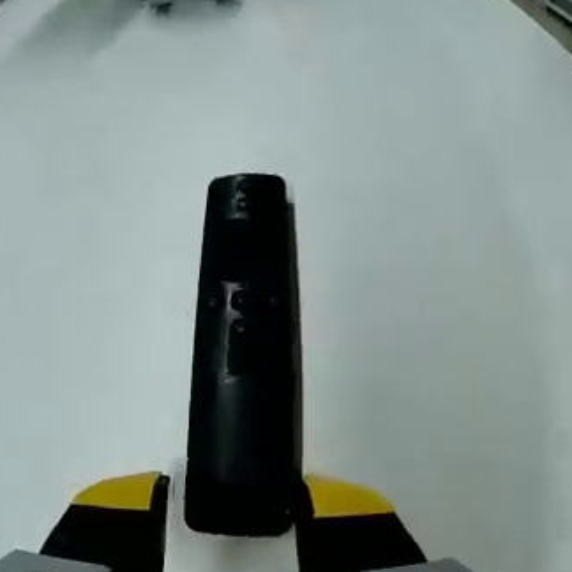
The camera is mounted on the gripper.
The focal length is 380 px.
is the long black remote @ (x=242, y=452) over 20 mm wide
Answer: Yes
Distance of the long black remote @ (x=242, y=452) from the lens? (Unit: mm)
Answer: Looks like 116 mm.
